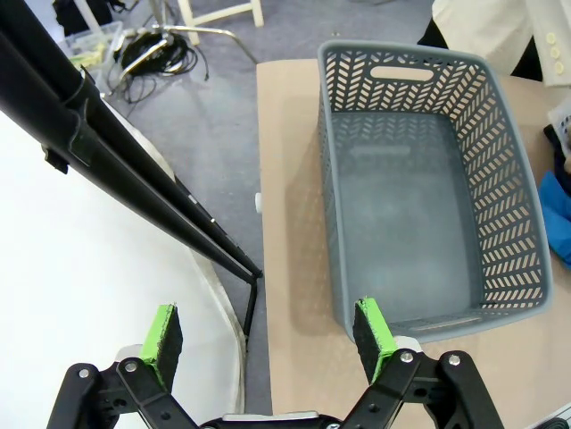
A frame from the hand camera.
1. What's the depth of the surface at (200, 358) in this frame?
It's 30.9 inches away.
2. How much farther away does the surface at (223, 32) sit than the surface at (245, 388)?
Close to 7.3 inches.
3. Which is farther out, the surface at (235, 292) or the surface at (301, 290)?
My answer is the surface at (235, 292).
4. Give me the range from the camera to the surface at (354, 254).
I'd say 14.7 inches.
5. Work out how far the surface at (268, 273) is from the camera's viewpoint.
I'd estimate 14.6 inches.
